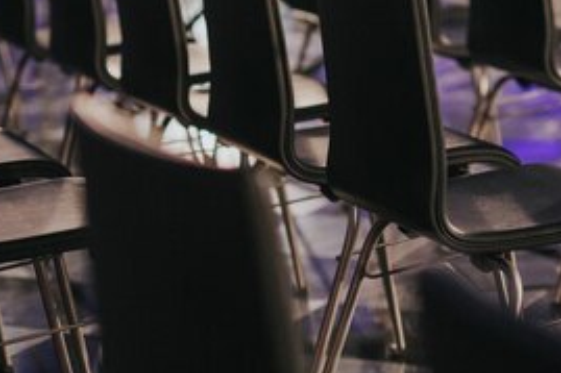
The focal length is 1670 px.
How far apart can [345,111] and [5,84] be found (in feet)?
12.6

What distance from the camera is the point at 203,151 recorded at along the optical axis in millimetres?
3981

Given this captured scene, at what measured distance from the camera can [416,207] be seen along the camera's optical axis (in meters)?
2.91

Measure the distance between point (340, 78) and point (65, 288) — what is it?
68 centimetres

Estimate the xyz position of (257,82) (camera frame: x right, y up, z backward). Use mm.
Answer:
(-46, 210, -3359)

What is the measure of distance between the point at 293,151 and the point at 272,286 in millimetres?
1981

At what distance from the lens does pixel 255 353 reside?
145 centimetres

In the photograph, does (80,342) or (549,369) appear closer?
(549,369)

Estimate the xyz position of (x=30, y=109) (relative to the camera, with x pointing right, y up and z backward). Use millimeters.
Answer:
(-944, 291, -6264)

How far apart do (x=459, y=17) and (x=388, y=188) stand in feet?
6.94

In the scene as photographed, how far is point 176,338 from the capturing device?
1.57 meters

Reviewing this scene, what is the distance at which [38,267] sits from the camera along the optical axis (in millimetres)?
3116

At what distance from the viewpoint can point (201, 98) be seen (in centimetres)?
401

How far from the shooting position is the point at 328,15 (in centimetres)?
304

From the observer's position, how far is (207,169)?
1.42 m

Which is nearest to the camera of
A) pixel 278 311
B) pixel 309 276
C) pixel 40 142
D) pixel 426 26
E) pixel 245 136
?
pixel 278 311

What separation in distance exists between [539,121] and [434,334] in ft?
16.1

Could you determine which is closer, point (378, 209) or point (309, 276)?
point (378, 209)

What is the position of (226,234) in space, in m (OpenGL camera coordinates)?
(-0.05, -0.04, -1.42)

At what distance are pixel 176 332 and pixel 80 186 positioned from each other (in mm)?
1639

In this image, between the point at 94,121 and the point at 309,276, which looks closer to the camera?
the point at 94,121

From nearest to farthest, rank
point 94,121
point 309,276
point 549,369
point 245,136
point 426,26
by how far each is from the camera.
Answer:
point 549,369 → point 94,121 → point 426,26 → point 245,136 → point 309,276

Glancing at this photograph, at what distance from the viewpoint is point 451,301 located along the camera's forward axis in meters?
1.24
